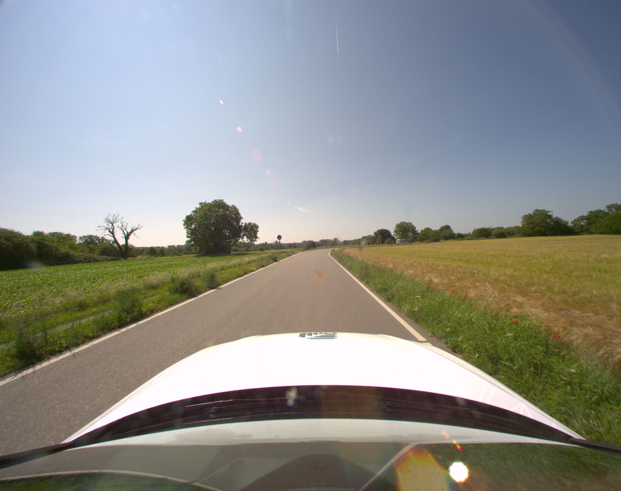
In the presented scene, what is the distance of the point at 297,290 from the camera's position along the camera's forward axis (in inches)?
312

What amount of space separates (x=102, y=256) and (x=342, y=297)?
6714 centimetres

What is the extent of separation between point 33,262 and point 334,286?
6025cm

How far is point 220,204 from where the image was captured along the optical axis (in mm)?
59681

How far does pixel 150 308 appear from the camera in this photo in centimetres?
555

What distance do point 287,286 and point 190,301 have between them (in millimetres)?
3299

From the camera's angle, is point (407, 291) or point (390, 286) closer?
point (407, 291)

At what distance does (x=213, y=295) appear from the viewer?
7.36 meters

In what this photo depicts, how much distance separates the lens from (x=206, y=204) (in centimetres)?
6170

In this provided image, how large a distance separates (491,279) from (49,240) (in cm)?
7099

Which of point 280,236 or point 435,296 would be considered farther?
point 280,236

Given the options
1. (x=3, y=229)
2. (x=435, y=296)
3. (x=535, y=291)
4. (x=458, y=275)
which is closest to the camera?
(x=435, y=296)

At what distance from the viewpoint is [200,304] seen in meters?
6.30

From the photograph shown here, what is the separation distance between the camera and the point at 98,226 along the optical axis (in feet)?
188

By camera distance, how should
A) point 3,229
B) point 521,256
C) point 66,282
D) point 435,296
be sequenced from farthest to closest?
point 3,229
point 66,282
point 521,256
point 435,296

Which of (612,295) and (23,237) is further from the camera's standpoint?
(23,237)

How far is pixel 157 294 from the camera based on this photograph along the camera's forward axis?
6.63 metres

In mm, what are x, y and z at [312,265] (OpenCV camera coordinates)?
(-163, 1599, 17145)

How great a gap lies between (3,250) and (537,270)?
6667 centimetres

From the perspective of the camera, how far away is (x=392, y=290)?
6828mm

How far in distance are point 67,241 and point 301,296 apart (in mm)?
85329

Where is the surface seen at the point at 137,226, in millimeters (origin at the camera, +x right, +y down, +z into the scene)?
(-44607, -4386, 58452)

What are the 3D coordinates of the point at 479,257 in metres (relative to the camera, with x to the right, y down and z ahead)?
(11.57, 0.95, 16.37)
